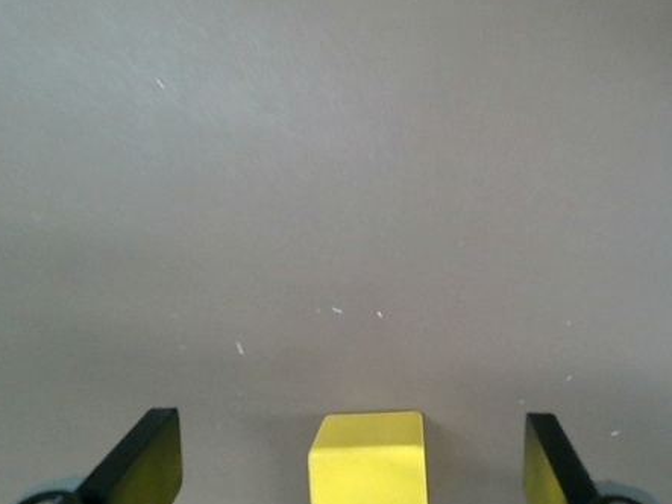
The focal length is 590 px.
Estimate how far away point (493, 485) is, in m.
0.29
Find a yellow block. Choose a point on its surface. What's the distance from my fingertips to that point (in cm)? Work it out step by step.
Where the fingertips would meet: pixel (358, 427), depth ≈ 16.4 cm
Yellow block: pixel (367, 457), depth ≈ 24.8 cm
Ahead = object depth - fingertip depth = 24.8 - 16.4 = 8.4 cm
Right of the fingertips ≈ -0.1 cm
Down from the fingertips ≈ 4.4 cm
Distance = √(ahead² + right² + down²) = √(8.4² + (-0.1)² + 4.4²) = 9.5 cm
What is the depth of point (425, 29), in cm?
29.8
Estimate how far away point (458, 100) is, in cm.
29.6
